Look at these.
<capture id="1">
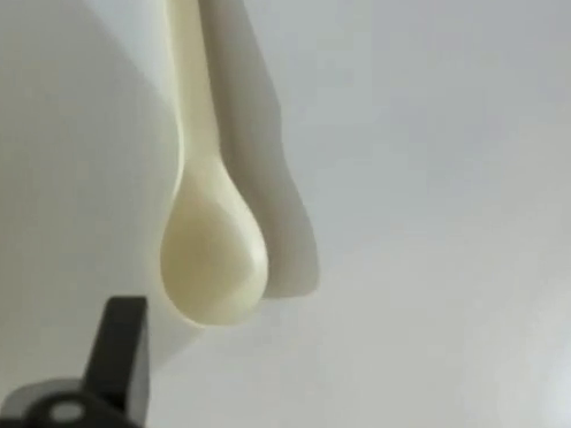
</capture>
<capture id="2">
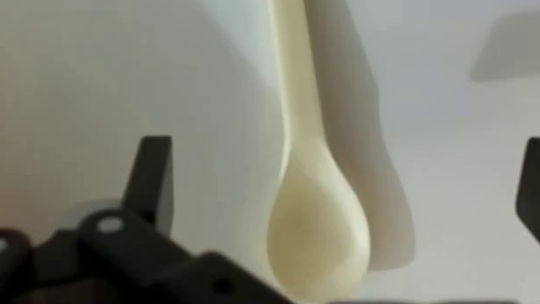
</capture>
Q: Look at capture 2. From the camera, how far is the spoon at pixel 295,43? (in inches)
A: Around 8.3 inches.
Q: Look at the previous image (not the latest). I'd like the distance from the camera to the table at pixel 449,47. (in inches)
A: About 11.7 inches.
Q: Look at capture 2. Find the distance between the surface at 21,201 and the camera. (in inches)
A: 8.1 inches from the camera.
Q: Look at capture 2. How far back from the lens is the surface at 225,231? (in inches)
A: I'd estimate 8.8 inches.
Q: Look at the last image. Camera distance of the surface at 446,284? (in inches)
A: The camera is 9.6 inches from the surface at 446,284.
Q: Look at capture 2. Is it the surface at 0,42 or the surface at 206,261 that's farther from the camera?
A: The surface at 0,42 lies farther out.
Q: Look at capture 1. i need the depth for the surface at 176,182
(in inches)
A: About 10.9 inches.
